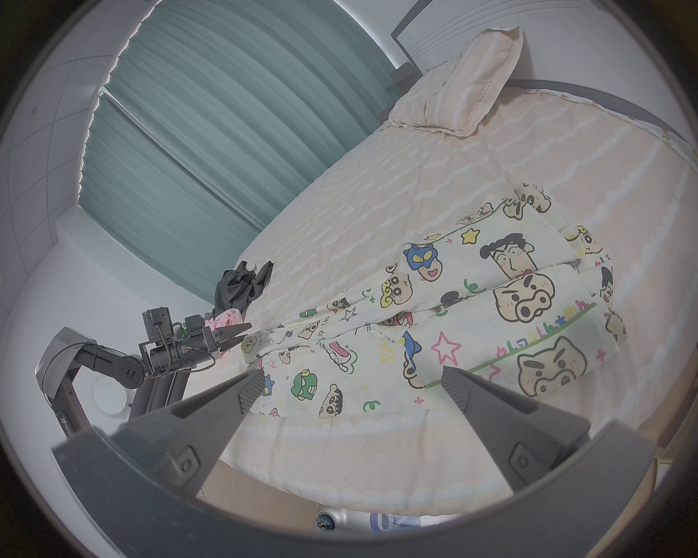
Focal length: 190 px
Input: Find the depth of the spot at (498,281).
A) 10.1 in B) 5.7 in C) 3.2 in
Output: B)
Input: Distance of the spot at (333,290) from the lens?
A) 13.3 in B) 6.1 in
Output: A)
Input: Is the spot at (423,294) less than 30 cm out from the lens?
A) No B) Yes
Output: B)
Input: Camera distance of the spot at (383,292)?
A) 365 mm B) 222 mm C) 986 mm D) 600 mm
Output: B)
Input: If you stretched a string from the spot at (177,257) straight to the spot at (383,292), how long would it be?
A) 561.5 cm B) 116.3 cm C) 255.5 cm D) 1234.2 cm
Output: C)
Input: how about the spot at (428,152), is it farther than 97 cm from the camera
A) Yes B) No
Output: B)
